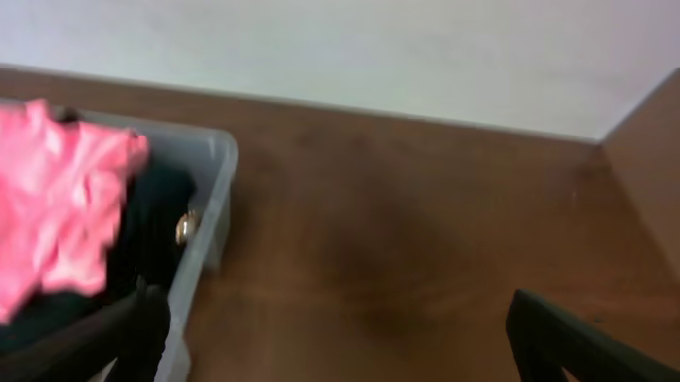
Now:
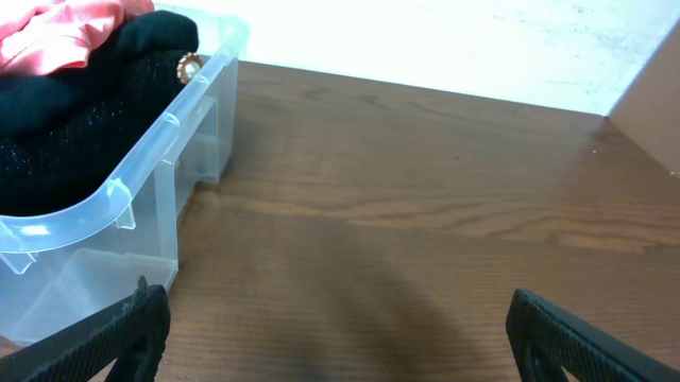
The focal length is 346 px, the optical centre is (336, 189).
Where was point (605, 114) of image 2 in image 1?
[598, 139]
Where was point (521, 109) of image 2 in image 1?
[511, 141]
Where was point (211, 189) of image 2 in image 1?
[215, 278]
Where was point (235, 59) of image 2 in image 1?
[225, 195]
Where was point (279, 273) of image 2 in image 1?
[270, 363]
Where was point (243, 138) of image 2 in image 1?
[240, 208]
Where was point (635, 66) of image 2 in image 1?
[632, 101]
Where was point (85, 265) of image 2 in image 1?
out of view
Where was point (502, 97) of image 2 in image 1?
[495, 125]
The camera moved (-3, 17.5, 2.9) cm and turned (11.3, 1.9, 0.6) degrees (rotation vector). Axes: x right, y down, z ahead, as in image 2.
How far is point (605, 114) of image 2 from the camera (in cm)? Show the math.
Same point in image 1: (598, 139)
Lens distortion: small
Without the rotation = (598, 139) rotated by (-11.3, -1.9, -0.6) degrees = (578, 205)
Parallax in y = 205 - 114 = 91 px
Pixels from centre = 205 - 189 = 16 px
Depth = (focal length * move down - pixels from centre * move ahead) / parallax = (346 * 17.5 - 16 * 2.9) / 91 = (6055 - 46.4) / 91 = 6008.6 / 91 = 66.0 cm
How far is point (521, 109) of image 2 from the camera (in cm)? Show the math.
Same point in image 1: (511, 141)
Lens distortion: small
Without the rotation = (511, 141) rotated by (-11.3, -1.9, -0.6) degrees = (495, 208)
Parallax in y = 208 - 109 = 99 px
Pixels from centre = 208 - 189 = 19 px
Depth = (focal length * move down - pixels from centre * move ahead) / parallax = (346 * 17.5 - 19 * 2.9) / 99 = (6055 - 55.1) / 99 = 5999.9 / 99 = 60.6 cm
